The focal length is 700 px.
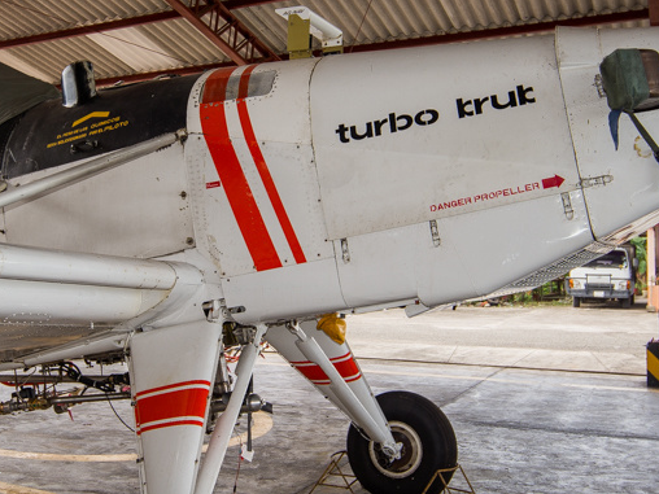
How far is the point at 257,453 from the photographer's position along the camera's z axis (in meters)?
6.35

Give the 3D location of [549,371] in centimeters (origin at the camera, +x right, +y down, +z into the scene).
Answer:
(349, 201, 1178)

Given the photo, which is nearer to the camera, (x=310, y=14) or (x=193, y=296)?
(x=193, y=296)

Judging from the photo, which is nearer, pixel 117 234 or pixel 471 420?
pixel 117 234

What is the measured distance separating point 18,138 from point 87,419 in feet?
16.1

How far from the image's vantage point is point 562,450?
6.58 m

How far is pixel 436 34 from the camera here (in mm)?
12203

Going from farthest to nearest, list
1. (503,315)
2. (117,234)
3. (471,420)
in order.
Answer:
(503,315)
(471,420)
(117,234)

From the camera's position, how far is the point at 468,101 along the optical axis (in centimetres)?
300

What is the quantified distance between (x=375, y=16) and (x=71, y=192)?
29.9ft

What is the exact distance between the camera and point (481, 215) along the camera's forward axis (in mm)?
2969

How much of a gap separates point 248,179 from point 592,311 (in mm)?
24639

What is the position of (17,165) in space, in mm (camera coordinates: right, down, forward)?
(-1771, -463, 3810)

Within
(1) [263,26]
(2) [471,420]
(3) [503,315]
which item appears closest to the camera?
(2) [471,420]

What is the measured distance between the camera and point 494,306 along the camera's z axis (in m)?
30.6

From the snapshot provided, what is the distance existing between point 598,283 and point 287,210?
27003mm

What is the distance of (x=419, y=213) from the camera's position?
3024 mm

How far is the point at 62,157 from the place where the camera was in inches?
144

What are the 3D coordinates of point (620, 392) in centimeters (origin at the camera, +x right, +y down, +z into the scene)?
(385, 195, 989)

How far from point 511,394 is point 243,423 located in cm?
382

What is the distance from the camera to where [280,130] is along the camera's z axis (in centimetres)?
317

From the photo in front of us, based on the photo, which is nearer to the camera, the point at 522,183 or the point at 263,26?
the point at 522,183

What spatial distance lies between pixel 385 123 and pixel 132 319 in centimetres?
141
